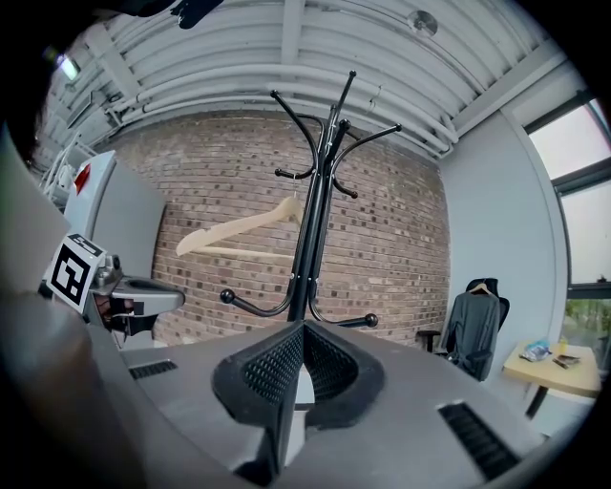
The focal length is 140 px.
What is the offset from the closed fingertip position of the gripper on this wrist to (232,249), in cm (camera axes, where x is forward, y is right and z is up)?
(79.1, -48.5, 4.2)

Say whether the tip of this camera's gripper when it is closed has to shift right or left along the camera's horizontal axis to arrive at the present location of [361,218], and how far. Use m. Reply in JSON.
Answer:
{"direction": "right", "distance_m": 0.425}

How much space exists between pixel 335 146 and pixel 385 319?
120.6 centimetres

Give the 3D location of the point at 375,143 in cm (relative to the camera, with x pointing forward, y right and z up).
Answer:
(117.6, 69.2, 104.5)

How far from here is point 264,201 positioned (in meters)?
0.959

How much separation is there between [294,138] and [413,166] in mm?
1277

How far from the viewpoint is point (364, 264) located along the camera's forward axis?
1.011 m

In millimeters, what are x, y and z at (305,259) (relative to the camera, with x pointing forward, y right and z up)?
(261, -1, -21)

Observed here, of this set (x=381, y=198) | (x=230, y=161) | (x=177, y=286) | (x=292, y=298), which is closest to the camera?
(x=292, y=298)

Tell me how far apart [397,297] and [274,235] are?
3.520 feet

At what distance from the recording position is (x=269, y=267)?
92.1 centimetres

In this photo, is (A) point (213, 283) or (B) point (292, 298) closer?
(B) point (292, 298)

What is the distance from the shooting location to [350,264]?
99.7cm

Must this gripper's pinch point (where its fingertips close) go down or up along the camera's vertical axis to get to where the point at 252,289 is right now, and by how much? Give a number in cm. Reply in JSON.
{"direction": "down", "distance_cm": 22.0}

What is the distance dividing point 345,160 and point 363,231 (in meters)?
0.624

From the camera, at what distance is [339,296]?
0.962 m

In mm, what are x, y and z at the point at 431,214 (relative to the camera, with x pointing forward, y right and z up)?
(1180, 1268, 343)

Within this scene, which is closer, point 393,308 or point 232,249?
point 232,249

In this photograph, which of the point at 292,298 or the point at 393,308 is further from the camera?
the point at 393,308

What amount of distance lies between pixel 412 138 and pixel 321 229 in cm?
177.2

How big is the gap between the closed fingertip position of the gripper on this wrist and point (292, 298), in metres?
0.155

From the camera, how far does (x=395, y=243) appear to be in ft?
3.513

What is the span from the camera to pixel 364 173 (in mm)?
1100

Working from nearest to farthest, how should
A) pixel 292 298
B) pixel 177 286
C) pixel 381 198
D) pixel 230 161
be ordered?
1. pixel 292 298
2. pixel 177 286
3. pixel 230 161
4. pixel 381 198

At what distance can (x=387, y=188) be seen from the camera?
1.118m

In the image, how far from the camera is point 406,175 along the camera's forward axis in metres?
1.183

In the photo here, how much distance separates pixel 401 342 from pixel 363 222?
109.8 cm
